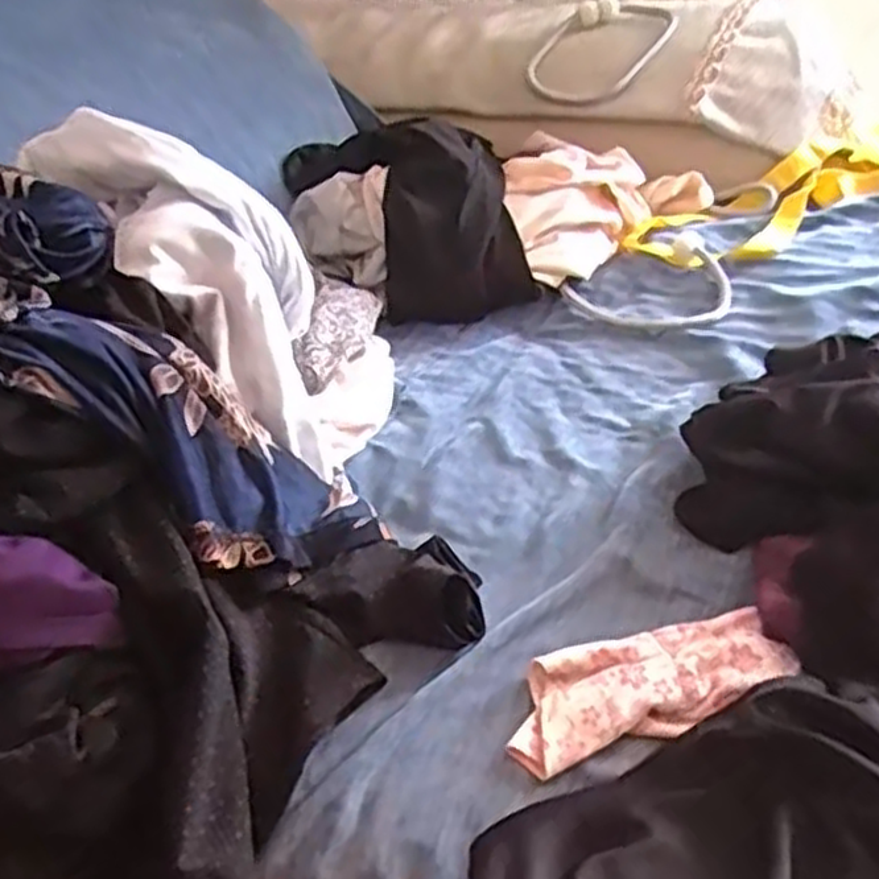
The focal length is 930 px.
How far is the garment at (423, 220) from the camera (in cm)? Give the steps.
Opposite edges: (381, 125), (442, 324)
Actual size ≈ 19.1 cm
Size in pixels = √((442 - 381)² + (324 - 125)²) = 208 px
Distance from the camera = focal length · actual size / size in pixels = 930 · 19.1 / 208 = 85.4 cm
